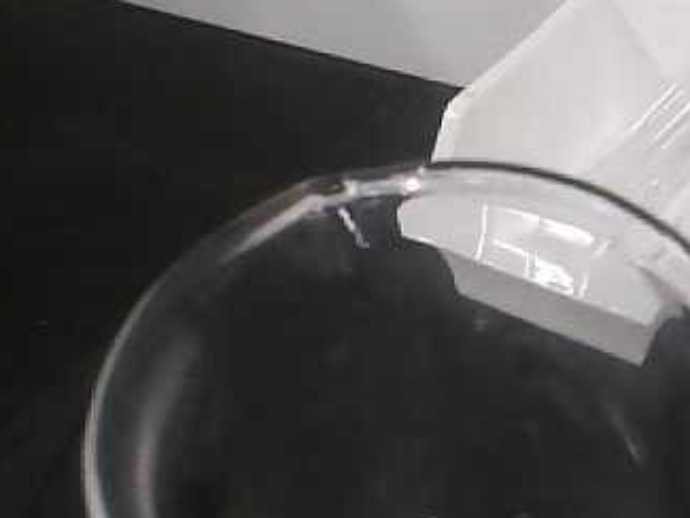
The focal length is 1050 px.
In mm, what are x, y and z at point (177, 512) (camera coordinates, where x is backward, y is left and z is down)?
(-102, 15, 23)

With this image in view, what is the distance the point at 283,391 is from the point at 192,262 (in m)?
0.018

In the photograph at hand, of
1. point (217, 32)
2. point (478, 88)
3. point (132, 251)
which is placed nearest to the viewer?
point (478, 88)

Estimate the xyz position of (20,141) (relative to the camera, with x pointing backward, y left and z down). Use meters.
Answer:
(-0.819, 0.242, -0.090)

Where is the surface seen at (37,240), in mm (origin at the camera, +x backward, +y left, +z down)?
(-713, 197, -13)

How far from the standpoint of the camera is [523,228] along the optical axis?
0.120 meters

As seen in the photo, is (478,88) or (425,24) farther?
(425,24)

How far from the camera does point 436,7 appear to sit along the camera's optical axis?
0.780 m

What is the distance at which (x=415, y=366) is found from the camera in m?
0.127

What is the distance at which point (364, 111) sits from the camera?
791 mm

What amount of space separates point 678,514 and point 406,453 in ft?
0.110

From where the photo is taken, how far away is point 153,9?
979mm

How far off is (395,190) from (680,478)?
4.3 centimetres

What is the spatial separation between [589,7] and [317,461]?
585 mm

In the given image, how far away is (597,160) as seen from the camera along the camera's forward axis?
0.680m

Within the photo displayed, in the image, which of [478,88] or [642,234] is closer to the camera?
[642,234]

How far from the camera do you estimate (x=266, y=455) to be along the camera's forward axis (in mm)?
119

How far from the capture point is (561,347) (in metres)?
0.123

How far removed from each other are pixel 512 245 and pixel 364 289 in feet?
0.059

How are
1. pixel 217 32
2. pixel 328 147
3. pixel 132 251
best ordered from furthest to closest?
pixel 217 32, pixel 328 147, pixel 132 251

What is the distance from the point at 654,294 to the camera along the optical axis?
0.369 feet

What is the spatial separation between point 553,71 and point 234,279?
21.60 inches
